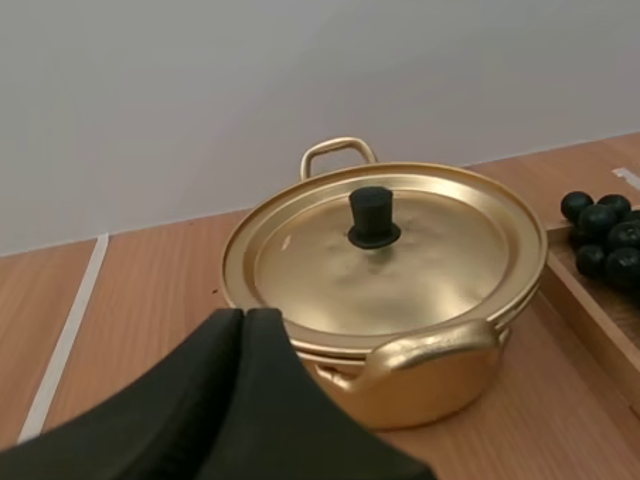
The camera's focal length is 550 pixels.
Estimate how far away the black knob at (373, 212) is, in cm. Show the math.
Physical size: about 3.2 cm
Edges: (373, 186), (373, 248)
Size in pixels = 248 - 186 = 62 px
Distance = focal length * physical size / size in pixels = 550 * 3.2 / 62 = 28.4 cm
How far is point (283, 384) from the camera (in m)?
0.085
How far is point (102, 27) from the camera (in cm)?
41.8
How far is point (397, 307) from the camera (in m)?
0.250
